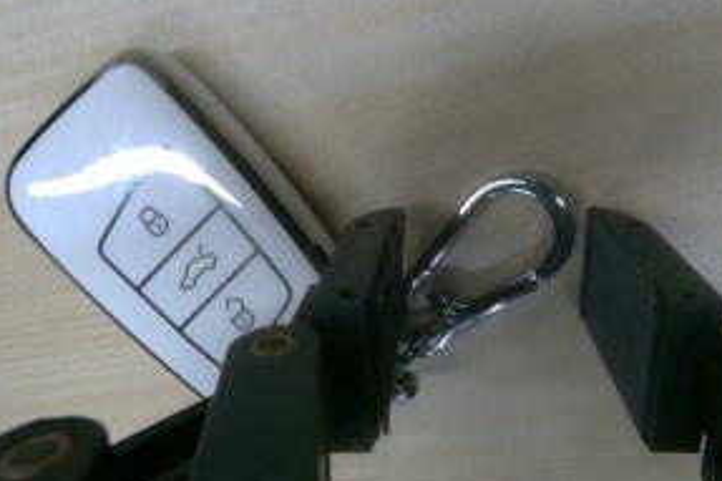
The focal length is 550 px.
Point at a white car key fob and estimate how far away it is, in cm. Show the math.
Pixel: (162, 207)
Edges: (92, 296), (250, 138)
Span in the image = sqrt((250 - 92)**2 + (296 - 138)**2) = 223 px
Real span ~ 4.6 cm
Depth = focal length * real span / span in the image = 550 * 4.6 / 223 = 11.3 cm
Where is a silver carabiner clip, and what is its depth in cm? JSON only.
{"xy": [459, 313], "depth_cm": 11.4}
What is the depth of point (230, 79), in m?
0.106
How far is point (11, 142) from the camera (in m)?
0.118
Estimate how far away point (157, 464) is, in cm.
6.3
